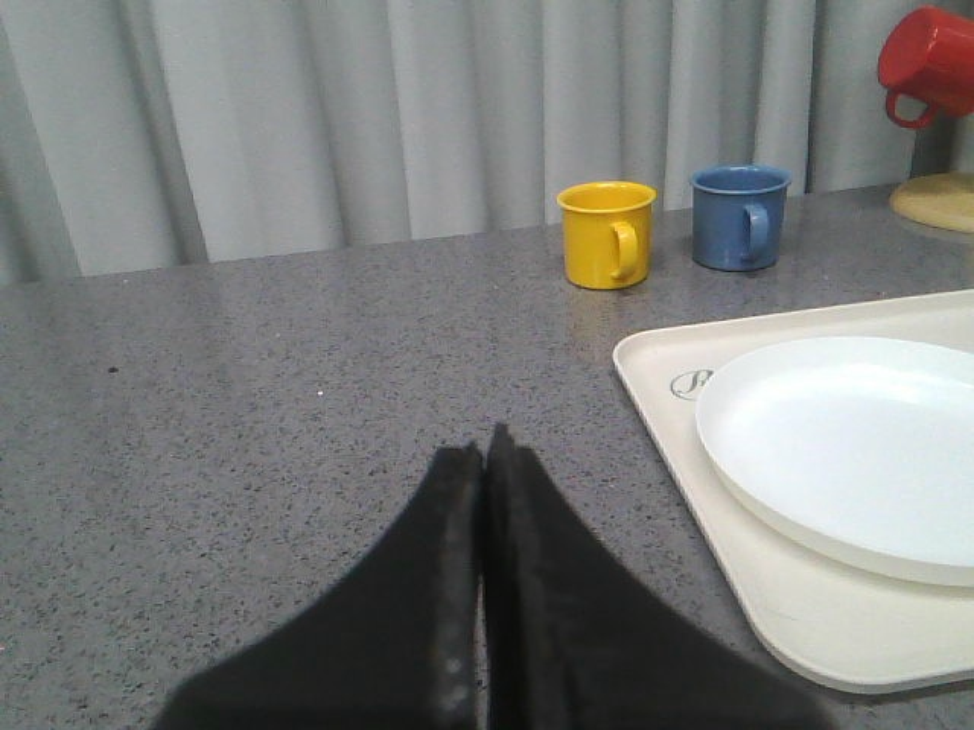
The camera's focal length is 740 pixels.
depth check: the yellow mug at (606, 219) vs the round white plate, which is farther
the yellow mug

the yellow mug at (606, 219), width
around 0.066 metres

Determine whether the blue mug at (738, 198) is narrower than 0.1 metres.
yes

